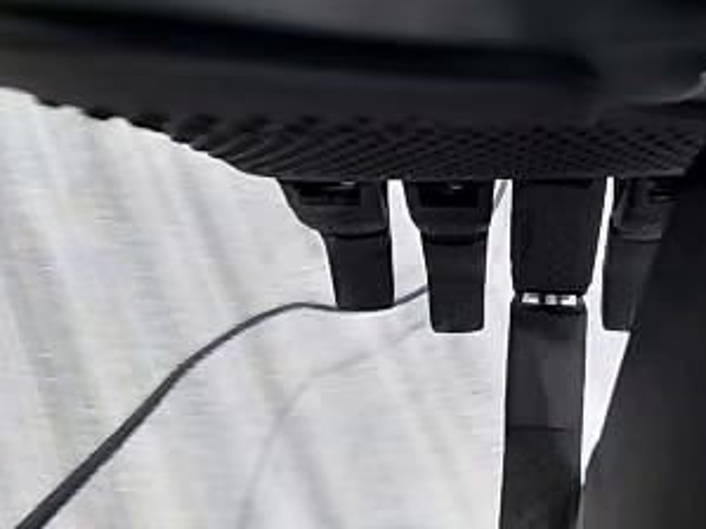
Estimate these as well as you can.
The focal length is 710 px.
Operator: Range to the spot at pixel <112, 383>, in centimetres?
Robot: 74.9 centimetres
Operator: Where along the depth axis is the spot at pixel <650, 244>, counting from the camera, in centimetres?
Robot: 12.4 centimetres
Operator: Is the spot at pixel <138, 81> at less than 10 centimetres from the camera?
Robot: yes
